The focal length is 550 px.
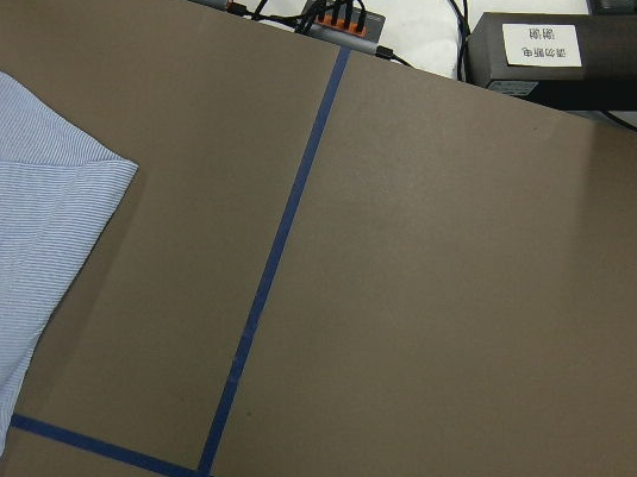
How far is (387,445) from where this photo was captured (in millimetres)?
443

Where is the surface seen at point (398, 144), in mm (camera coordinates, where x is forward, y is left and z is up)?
(505, -73, 86)

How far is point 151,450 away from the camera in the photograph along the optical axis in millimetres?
427

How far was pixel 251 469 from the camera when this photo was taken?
0.430 meters

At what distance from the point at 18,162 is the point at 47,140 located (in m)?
0.030

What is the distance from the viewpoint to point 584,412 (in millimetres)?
463

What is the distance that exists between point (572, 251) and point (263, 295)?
27.5 cm

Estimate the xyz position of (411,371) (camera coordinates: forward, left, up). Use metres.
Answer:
(0.458, -0.077, -0.110)

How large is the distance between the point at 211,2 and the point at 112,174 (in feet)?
0.836

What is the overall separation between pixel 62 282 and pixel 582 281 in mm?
441

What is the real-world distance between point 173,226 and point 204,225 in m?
0.026

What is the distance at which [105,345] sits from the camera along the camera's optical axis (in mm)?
443

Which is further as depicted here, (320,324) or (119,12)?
(119,12)

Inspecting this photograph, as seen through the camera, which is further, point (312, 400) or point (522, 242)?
point (522, 242)

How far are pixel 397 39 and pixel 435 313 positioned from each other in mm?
347

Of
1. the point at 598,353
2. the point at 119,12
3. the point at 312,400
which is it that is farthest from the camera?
the point at 119,12

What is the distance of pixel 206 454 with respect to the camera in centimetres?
43.0

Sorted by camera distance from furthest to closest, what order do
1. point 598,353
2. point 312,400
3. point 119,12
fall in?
1. point 119,12
2. point 598,353
3. point 312,400

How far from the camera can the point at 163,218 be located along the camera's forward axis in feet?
1.549

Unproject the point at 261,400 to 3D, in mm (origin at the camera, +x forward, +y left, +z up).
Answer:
(443, 46, -130)

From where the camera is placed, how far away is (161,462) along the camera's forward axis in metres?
0.426

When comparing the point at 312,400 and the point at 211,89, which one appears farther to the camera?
the point at 211,89

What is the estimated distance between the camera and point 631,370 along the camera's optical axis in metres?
0.474
